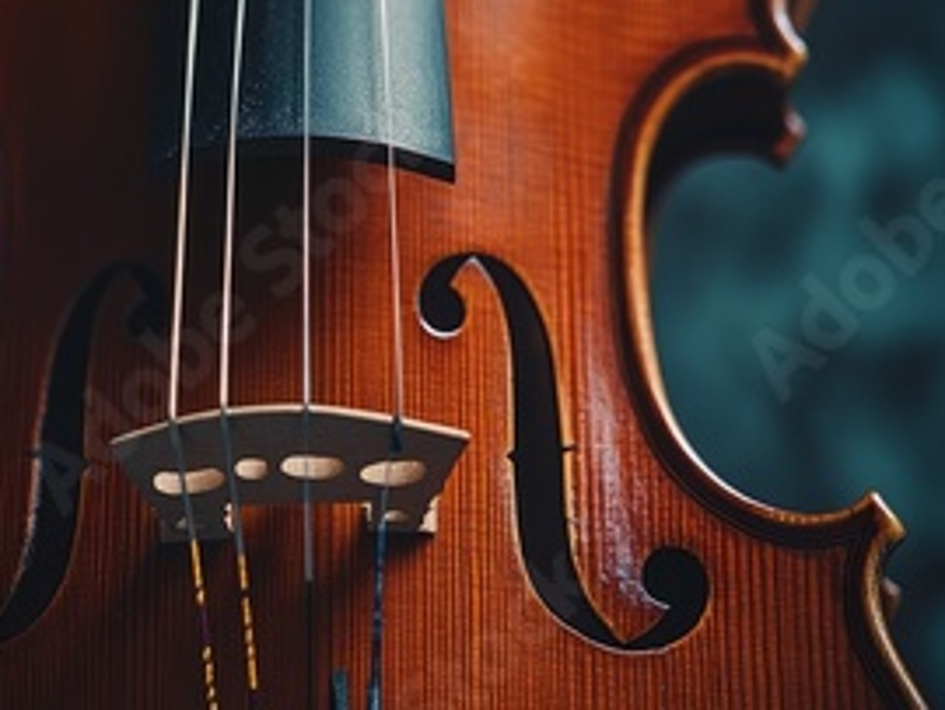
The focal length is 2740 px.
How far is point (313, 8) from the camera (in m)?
0.42
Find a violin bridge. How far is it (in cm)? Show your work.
Position in the image: (288, 466)
Endpoints: (120, 466), (456, 459)
Apparent size = sqrt((456 - 120)**2 + (466 - 459)**2) = 336 px
Physical size ~ 4.7 cm
Depth = focal length * physical size / apparent size = 2740 * 4.7 / 336 = 38.3 cm
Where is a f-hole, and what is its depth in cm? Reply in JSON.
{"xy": [47, 491], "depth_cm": 40.8}
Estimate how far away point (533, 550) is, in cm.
39.8
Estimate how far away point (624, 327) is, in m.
0.42
